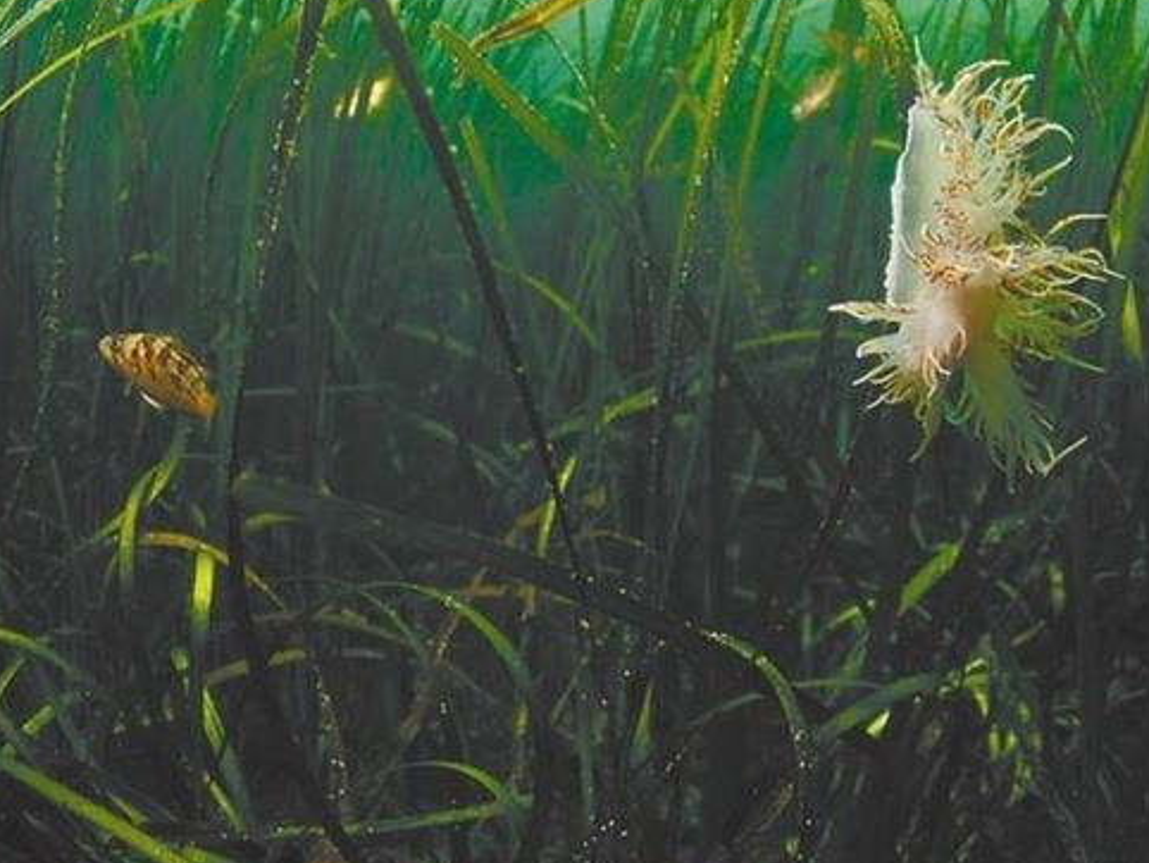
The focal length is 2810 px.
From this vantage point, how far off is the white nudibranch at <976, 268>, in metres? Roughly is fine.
0.55 m

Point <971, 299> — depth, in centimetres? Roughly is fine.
56 cm

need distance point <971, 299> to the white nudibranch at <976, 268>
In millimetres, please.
9 mm

